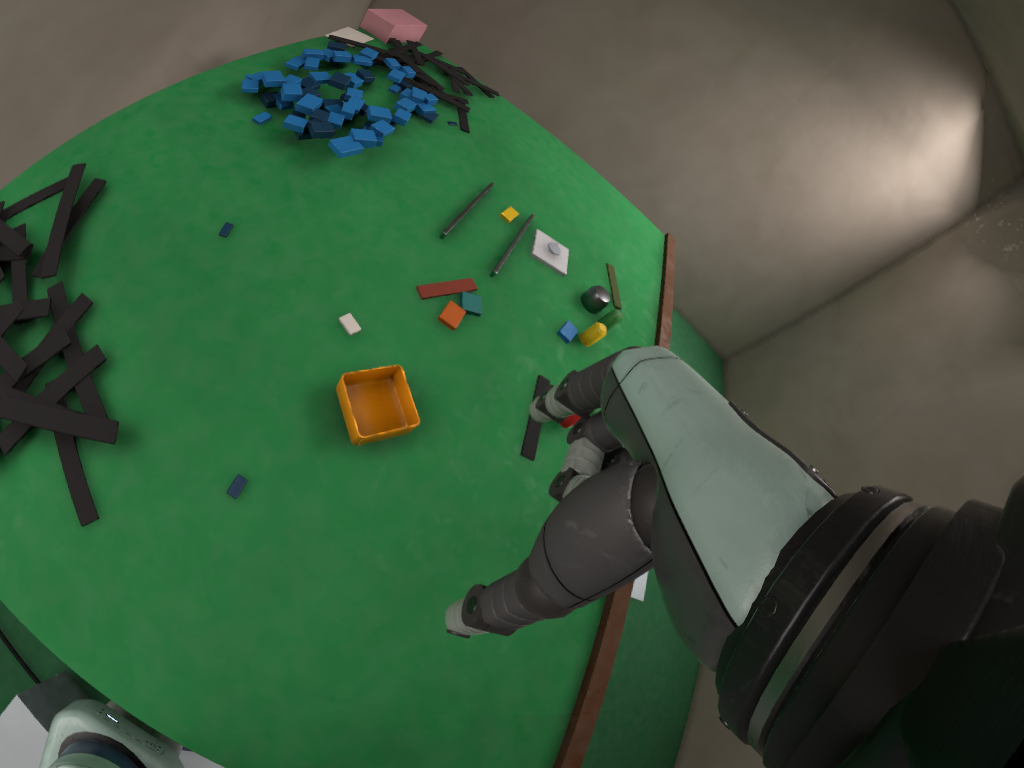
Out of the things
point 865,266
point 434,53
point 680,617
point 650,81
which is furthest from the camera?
point 865,266

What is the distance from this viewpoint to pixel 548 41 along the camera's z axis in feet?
6.563

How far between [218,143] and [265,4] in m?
1.648

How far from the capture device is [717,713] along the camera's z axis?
1.546 m

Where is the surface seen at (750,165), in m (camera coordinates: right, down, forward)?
(1.533, -1.405, 2.158)

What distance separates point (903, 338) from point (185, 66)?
13.957 ft

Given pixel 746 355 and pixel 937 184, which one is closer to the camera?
pixel 937 184

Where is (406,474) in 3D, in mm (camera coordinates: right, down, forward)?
(-175, 150, 674)

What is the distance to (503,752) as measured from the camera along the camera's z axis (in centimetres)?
53.3

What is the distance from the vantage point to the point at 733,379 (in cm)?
314.3

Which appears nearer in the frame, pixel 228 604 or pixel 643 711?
pixel 228 604

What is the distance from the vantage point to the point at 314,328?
68.0 centimetres

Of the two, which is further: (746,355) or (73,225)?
(746,355)

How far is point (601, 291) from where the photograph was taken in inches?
43.94

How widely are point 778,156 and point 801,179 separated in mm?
225

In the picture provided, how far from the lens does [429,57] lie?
1.280 metres

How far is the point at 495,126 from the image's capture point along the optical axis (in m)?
1.332

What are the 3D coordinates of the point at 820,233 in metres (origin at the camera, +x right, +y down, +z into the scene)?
(2.148, -1.048, 2.258)

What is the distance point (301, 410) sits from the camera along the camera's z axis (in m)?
0.614

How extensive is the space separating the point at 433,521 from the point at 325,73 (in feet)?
3.922

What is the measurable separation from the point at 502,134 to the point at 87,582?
1.637 metres

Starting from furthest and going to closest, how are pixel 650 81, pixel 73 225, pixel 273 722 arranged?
1. pixel 650 81
2. pixel 73 225
3. pixel 273 722

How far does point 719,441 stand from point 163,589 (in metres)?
0.657
